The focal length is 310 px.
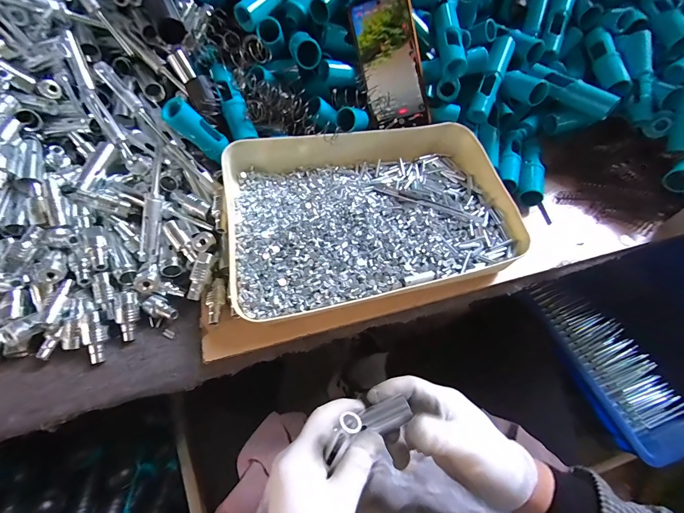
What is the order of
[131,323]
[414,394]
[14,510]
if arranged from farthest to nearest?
[14,510] > [131,323] > [414,394]

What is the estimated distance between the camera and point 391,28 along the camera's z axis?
379 mm

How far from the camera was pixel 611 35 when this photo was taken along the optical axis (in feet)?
1.397

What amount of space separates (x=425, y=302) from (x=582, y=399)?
1.467ft

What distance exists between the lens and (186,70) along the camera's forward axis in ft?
1.314

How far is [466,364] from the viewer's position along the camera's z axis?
0.671 m

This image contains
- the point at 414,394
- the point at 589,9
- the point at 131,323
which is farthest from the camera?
the point at 589,9

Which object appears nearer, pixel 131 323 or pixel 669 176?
pixel 131 323

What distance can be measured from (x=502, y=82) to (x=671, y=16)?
22.9cm

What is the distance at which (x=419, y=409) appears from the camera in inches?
11.28

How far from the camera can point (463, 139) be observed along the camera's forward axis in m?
0.424

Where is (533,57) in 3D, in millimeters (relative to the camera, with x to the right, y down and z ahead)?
(271, -283, 434)

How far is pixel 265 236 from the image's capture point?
0.335m

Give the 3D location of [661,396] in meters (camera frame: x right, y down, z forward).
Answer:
(0.543, 0.238, 0.521)

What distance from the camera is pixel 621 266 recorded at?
648 millimetres

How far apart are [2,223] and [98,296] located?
0.404 feet

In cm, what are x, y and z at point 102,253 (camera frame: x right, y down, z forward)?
(-25.4, -0.3, 32.5)

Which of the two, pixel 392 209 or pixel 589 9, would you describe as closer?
pixel 392 209

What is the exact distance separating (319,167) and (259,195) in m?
0.094

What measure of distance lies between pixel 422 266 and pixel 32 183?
0.439 meters

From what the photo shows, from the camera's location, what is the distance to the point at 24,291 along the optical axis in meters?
0.323

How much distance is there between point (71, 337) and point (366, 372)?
569mm

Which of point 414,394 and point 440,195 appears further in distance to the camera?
point 440,195
